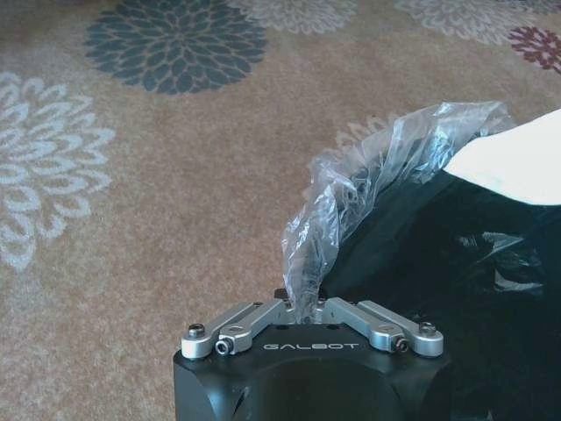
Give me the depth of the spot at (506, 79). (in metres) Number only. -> 0.792
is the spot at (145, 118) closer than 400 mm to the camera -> no
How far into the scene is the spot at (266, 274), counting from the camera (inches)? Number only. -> 18.6
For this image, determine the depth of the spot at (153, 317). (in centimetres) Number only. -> 42.5
